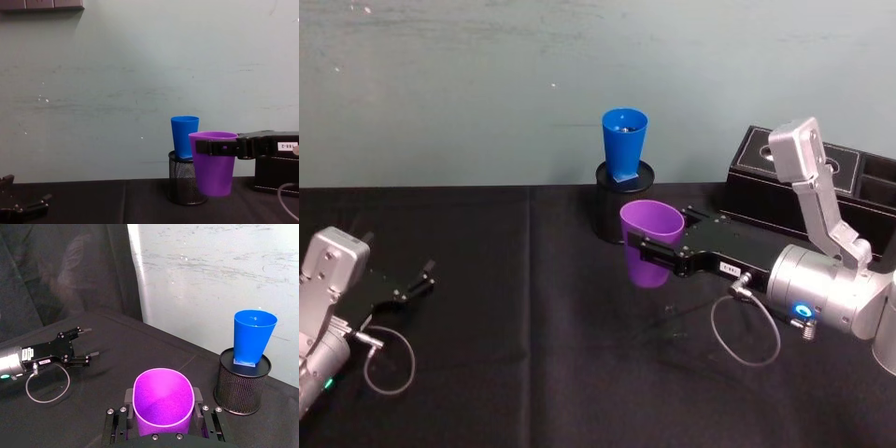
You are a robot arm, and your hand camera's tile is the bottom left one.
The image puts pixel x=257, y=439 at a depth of 30.1 centimetres.
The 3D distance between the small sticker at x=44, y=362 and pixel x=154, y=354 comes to 27.6 centimetres.
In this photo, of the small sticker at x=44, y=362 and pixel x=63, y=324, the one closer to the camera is the small sticker at x=44, y=362.
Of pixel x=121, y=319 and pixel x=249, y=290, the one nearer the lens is pixel x=249, y=290.
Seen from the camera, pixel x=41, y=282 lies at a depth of 72.5 centimetres.
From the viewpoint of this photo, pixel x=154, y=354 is 52.9 centimetres away.
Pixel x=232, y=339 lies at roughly 75.1 centimetres from the camera.
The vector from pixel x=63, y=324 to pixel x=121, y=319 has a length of 24.9 centimetres.
